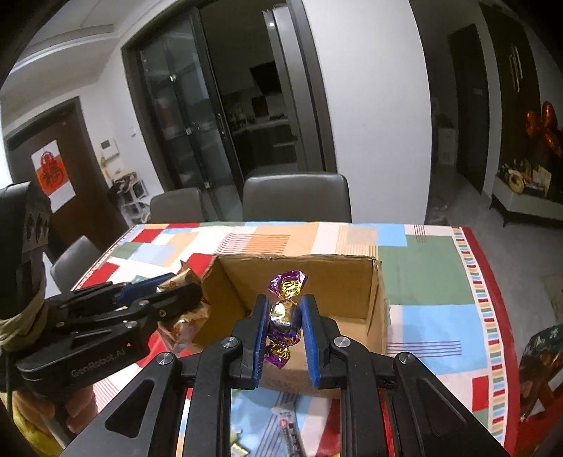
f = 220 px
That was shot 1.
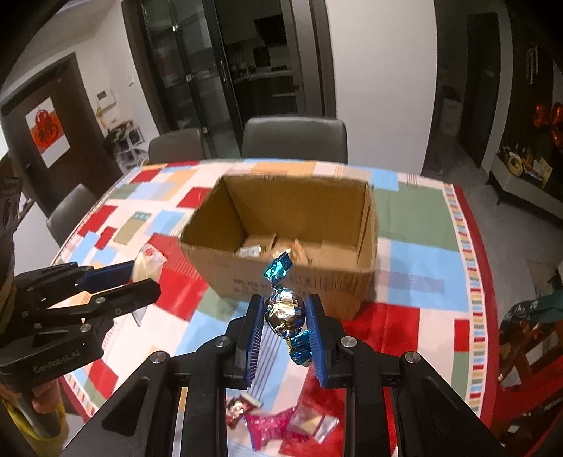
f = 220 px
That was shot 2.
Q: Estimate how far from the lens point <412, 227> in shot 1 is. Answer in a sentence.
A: That's 50.9 centimeters.
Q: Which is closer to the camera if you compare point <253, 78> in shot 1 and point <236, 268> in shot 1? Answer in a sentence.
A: Pretty sure it's point <236, 268> in shot 1.
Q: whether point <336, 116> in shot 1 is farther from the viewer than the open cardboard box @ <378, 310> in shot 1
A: Yep
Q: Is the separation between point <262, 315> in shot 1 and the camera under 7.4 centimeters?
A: Nope
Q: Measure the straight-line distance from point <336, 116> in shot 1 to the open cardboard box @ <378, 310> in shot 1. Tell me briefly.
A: About 116.7 centimeters.
